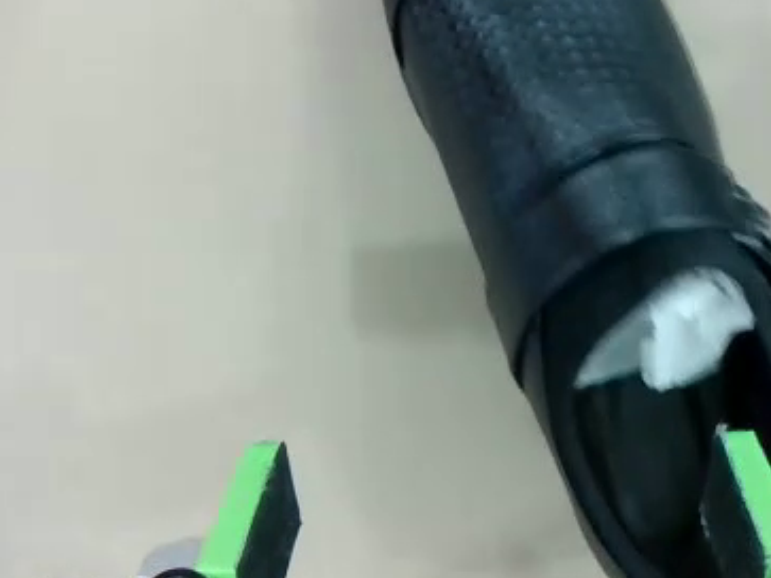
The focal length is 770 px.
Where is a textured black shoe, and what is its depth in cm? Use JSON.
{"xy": [629, 260], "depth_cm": 16.3}
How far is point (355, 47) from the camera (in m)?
0.25
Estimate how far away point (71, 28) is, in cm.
24.1
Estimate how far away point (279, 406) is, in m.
0.26
